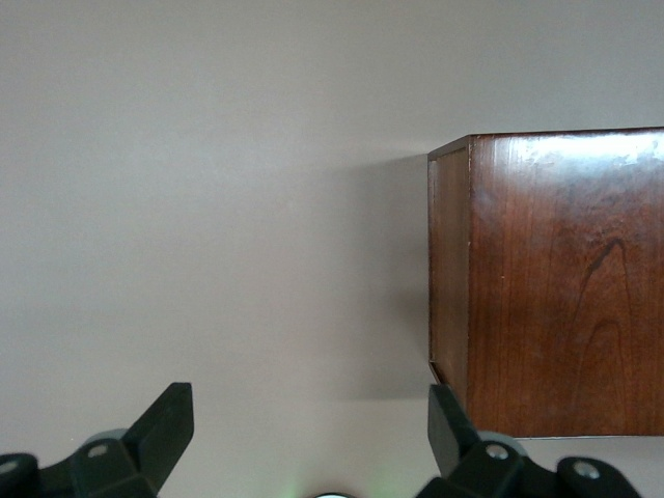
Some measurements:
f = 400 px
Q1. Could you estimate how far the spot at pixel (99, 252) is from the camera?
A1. 65.7 centimeters

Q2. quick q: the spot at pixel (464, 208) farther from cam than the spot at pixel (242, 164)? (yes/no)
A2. No

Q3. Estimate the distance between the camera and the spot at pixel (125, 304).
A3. 66.8 centimeters

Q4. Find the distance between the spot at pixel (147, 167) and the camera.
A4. 63.5 centimeters

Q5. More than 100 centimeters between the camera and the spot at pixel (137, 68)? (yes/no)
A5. No

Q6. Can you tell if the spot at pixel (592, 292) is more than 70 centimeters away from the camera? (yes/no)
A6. No

